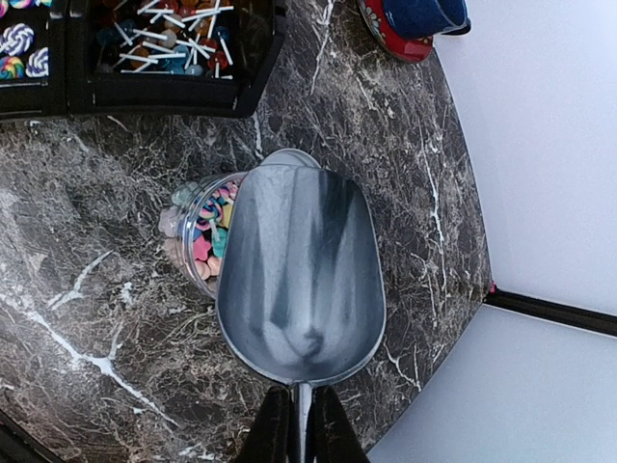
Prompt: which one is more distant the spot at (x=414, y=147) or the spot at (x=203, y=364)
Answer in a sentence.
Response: Of the spot at (x=414, y=147) and the spot at (x=203, y=364), the one farther from the camera is the spot at (x=414, y=147).

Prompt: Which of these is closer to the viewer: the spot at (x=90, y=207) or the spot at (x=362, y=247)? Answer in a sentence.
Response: Of the spot at (x=90, y=207) and the spot at (x=362, y=247), nearest the camera position is the spot at (x=362, y=247).

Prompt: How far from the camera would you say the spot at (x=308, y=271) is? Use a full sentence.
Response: The camera's distance to the spot at (x=308, y=271) comes out to 0.131 m.

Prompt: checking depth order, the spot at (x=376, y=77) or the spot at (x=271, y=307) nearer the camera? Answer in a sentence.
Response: The spot at (x=376, y=77) and the spot at (x=271, y=307) differ in depth, and the closer of them is the spot at (x=271, y=307).

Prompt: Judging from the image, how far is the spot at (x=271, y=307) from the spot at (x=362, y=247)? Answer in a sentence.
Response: The actual distance between the spot at (x=271, y=307) and the spot at (x=362, y=247) is close to 0.045 m.

